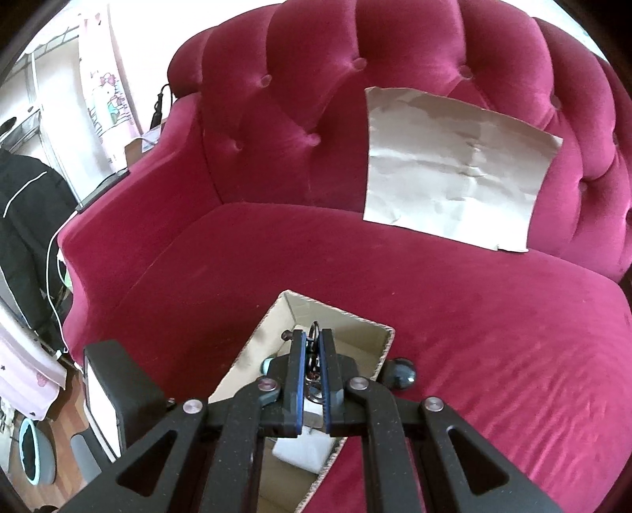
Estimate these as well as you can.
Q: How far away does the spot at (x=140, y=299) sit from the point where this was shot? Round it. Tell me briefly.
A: 38cm or so.
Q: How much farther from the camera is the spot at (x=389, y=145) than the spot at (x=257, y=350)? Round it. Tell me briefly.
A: by 10cm
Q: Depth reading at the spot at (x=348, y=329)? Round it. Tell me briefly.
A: Somewhere near 24cm.
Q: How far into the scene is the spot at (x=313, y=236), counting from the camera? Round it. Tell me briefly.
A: It's 40cm away.
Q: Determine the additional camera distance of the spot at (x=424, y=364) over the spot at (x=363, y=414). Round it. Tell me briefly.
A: About 17cm further away.
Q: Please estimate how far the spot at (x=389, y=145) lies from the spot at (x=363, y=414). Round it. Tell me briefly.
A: roughly 37cm
